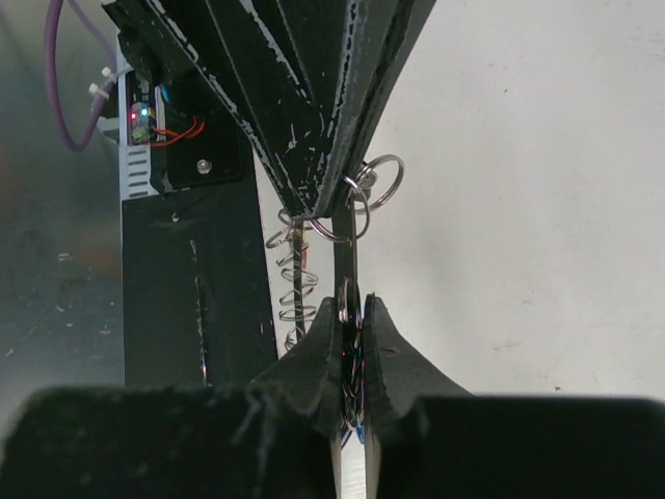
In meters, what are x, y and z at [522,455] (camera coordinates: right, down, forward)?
(0.013, 0.014, 0.029)

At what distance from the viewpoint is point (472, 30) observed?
0.494 m

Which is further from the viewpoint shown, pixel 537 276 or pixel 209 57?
pixel 537 276

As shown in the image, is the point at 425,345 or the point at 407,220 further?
the point at 407,220

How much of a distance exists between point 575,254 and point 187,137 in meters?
0.390

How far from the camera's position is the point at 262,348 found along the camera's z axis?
0.388 metres

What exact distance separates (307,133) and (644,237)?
0.430 meters

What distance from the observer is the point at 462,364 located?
0.380 m

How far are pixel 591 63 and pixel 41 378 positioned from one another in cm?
62.3

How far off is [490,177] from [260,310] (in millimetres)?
256

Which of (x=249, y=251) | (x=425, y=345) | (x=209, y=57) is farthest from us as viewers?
(x=249, y=251)

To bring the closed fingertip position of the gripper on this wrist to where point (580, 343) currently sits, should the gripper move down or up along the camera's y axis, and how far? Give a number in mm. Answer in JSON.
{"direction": "down", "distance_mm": 65}

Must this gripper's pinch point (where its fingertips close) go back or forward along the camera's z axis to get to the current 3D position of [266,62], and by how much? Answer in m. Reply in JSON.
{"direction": "back", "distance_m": 0.037}

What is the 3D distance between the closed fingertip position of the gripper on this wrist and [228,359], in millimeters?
266

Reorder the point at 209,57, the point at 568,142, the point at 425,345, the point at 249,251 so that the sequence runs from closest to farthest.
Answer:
the point at 209,57, the point at 425,345, the point at 249,251, the point at 568,142

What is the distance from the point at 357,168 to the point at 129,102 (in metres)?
0.422

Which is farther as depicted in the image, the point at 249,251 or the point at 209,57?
the point at 249,251

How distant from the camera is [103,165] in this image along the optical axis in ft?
1.459

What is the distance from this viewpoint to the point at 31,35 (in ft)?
1.622

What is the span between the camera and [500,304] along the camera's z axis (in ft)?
1.299

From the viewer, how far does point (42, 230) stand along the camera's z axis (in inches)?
16.71

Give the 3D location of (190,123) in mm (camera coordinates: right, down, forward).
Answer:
(-139, -125, 452)

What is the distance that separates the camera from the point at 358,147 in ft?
0.387

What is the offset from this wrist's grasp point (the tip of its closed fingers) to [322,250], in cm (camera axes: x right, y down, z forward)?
(-1.6, -1.8, 26.2)

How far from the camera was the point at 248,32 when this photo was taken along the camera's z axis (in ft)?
0.364

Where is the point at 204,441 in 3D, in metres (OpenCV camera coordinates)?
(-0.009, 0.013, 0.031)

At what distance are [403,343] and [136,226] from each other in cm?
37.9
